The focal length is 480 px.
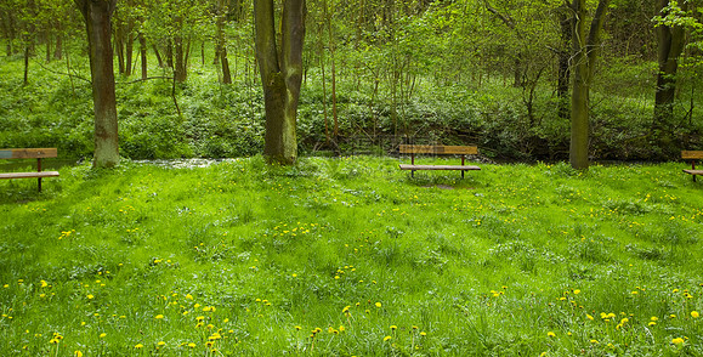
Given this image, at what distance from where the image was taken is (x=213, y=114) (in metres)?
19.4

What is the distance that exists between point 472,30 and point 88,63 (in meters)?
19.8

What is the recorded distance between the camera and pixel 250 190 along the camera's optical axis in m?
10.6

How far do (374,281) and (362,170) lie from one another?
7.07 meters

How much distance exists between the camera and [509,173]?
13.2 metres

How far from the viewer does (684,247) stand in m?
7.32

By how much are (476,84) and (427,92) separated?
10.1 feet

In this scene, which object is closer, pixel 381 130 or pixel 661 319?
pixel 661 319

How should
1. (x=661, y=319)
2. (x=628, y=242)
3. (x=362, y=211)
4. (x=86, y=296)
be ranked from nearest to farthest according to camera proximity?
(x=661, y=319) → (x=86, y=296) → (x=628, y=242) → (x=362, y=211)

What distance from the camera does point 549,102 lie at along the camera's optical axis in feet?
55.1

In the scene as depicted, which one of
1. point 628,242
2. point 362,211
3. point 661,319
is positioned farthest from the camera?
point 362,211

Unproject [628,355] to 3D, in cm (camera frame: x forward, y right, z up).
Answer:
(359, 209, -133)

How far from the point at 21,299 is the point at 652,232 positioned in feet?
29.4

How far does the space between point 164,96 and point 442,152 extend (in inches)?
526

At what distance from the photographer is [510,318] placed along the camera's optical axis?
15.1 ft

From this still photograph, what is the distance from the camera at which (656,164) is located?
53.0 feet

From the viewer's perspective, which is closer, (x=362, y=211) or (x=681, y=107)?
(x=362, y=211)

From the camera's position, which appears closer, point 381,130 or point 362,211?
point 362,211

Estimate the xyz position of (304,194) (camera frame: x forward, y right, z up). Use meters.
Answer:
(10.21, -1.00, -0.34)

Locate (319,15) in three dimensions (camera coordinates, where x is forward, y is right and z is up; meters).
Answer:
(19.90, -1.31, 6.90)

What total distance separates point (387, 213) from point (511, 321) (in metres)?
4.58

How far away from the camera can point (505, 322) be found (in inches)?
177

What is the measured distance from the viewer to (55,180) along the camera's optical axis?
1124 cm
